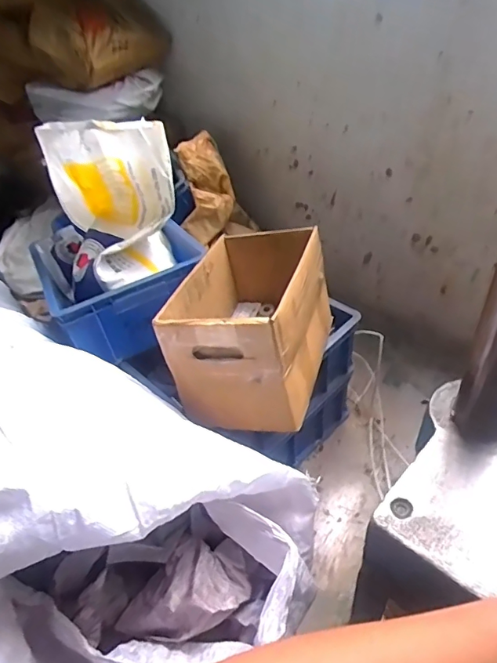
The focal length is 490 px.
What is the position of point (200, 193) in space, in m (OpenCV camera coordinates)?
(-0.118, -0.337, 1.203)

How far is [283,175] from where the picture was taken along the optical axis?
1.339 m

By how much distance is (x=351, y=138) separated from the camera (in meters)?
1.157

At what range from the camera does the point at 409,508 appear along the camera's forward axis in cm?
50.1

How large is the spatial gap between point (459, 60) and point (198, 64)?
2.283 feet

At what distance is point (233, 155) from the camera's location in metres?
1.448

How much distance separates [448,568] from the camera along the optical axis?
1.478ft

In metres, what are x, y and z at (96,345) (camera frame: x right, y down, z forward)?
(-0.272, 0.025, 0.877)

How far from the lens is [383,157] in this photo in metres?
1.134

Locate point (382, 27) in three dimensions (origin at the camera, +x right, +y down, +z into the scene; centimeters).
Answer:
(27.1, -61.3, 99.0)

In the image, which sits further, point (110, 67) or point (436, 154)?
point (110, 67)

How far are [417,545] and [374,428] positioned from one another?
610 millimetres

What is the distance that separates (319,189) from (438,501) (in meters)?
0.965

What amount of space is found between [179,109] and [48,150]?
68.5 cm

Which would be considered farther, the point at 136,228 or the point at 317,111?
the point at 317,111

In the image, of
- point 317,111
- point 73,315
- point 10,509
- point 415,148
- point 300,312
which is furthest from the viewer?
point 317,111

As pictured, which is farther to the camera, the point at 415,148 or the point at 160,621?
the point at 415,148

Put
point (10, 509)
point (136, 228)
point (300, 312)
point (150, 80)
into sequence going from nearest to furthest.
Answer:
point (10, 509)
point (300, 312)
point (136, 228)
point (150, 80)

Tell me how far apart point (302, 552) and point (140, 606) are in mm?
216

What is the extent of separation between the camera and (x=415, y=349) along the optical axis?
1.266 m

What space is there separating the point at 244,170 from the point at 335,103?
384mm

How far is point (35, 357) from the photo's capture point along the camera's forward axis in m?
0.771

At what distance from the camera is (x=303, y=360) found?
74.5 centimetres
